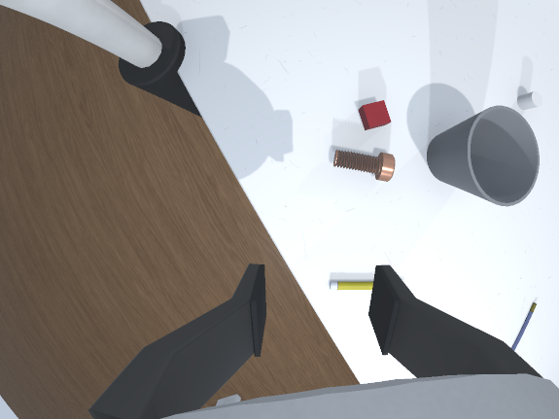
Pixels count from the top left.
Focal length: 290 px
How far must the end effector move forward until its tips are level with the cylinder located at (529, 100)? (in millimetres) About 206 mm
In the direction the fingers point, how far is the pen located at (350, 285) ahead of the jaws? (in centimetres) About 19.6 cm
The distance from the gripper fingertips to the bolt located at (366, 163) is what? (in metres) About 0.212 m
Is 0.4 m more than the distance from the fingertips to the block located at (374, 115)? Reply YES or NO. YES
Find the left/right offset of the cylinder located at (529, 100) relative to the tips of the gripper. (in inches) Right: 11.6 in
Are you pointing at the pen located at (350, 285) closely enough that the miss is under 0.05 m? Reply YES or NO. NO
